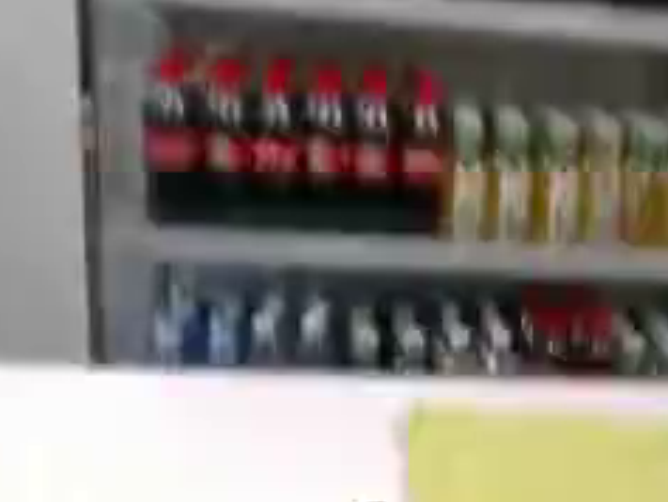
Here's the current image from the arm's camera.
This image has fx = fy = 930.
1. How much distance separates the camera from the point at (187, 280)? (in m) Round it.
It's roughly 1.71 meters from the lens.
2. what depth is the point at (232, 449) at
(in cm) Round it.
The point at (232, 449) sits about 60 centimeters away.
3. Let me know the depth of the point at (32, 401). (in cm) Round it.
It's 67 centimeters away.
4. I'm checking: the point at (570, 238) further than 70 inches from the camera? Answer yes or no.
no
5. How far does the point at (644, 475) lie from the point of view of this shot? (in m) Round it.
0.56 meters.
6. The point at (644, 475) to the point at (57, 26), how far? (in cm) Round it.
Approximately 167 centimeters.
